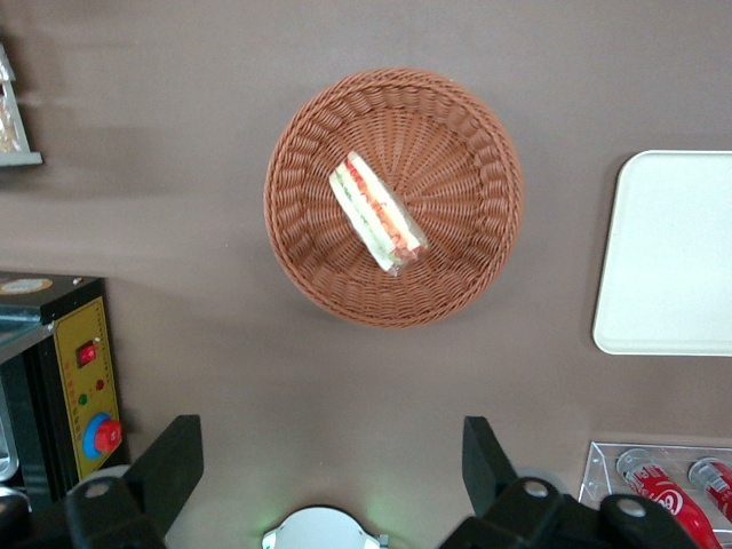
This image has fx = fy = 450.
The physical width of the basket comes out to 11.4 inches.
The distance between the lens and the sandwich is 18.4 inches.
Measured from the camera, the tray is 22.1 inches away.
